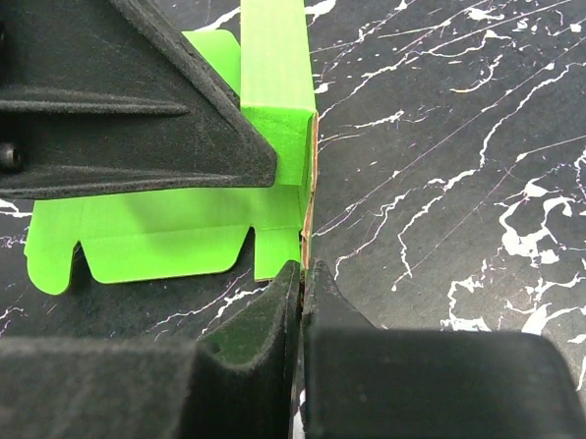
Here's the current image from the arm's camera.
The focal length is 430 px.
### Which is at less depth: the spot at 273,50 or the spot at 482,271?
spot at 273,50

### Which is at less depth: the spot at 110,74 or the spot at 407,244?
spot at 110,74

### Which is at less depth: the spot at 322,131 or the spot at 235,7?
spot at 322,131

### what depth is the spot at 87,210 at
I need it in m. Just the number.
0.218

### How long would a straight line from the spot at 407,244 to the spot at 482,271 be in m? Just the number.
0.034

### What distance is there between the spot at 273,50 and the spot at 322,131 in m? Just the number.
0.086

